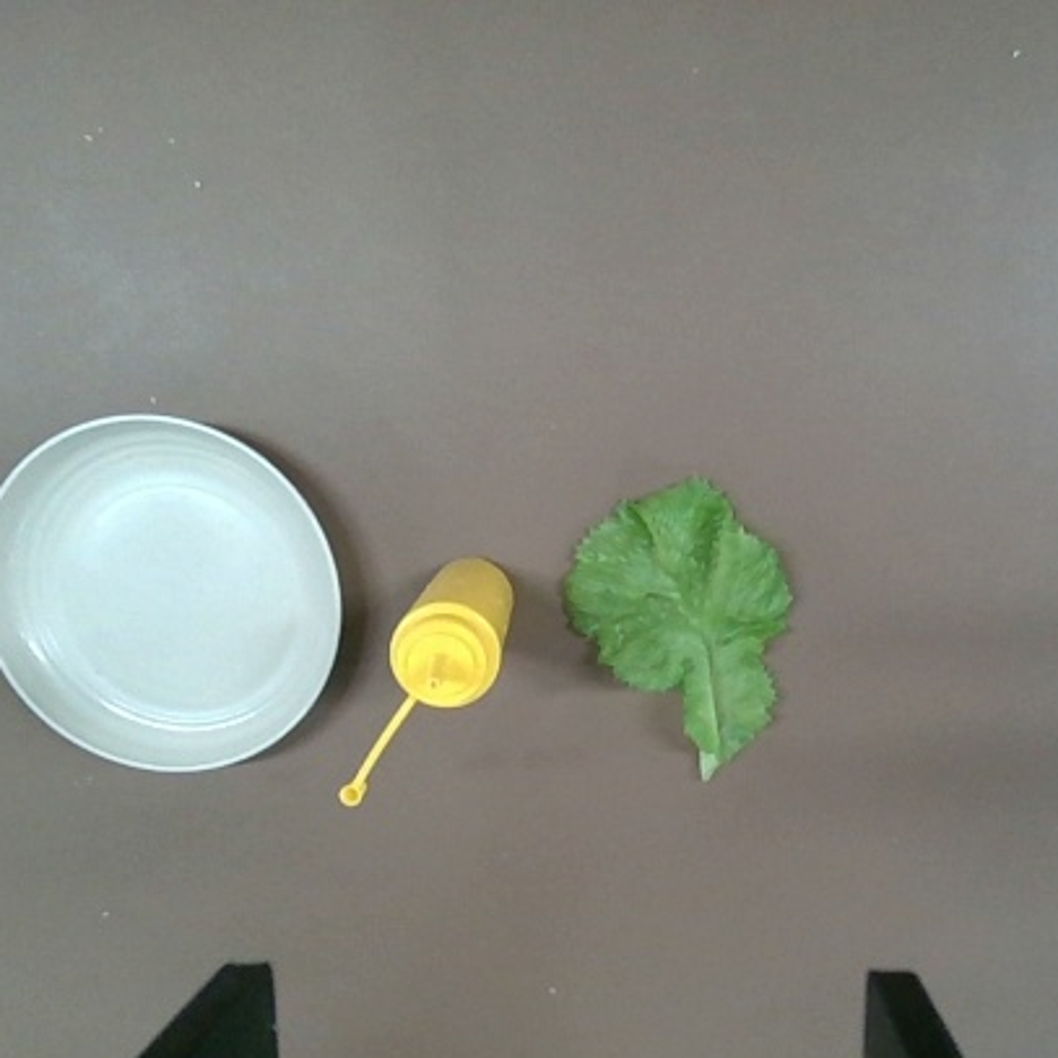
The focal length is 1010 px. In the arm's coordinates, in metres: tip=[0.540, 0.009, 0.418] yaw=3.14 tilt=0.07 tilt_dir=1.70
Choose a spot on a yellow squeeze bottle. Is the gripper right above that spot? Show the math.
Yellow squeeze bottle: pixel (451, 635)
Spot straight below the gripper: (612, 604)
Offset right in the image ≈ -0.067 m
Offset up in the image ≈ 0.007 m, after correcting for the viewing angle (in raw pixels, the point is below the landing spot)
Image right, in the arm's axes = (cos(yaw), sin(yaw)) = (cos(3.14), sin(3.14)) = (-1.000, 0.002)
Image up, in the arm's axes = (-sin(yaw), cos(yaw)) = (-0.002, -1.000)
Move = offset right * image right + offset up * image up = -0.067 * (-1.000, 0.002) + 0.007 * (-0.002, -1.000) = (0.067, -0.007) m
New position = tip + move = (0.540, 0.009) + (0.067, -0.007) = (0.607, 0.002) m
Distance to move = sqrt(0.067^2 + (-0.007)^2) = 0.067 m
Lined up (within 0.02 m)? 0.067 >= 0.02, so no
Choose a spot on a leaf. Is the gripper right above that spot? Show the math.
Leaf: pixel (677, 591)
Spot straight below the gripper: (612, 604)
Offset right in the image ≈ 0.035 m
Offset up in the image ≈ 0.007 m
Image right, in the arm's axes = (cos(yaw), sin(yaw)) = (cos(3.14), sin(3.14)) = (-1.000, 0.002)
Image up, in the arm's axes = (-sin(yaw), cos(yaw)) = (-0.002, -1.000)
Move = offset right * image right + offset up * image up = 0.035 * (-1.000, 0.002) + 0.007 * (-0.002, -1.000) = (-0.035, -0.007) m
New position = tip + move = (0.540, 0.009) + (-0.035, -0.007) = (0.505, 0.002) m
Distance to move = sqrt((-0.035)^2 + (-0.007)^2) = 0.036 m
Lined up (within 0.02 m)? 0.036 >= 0.02, so no
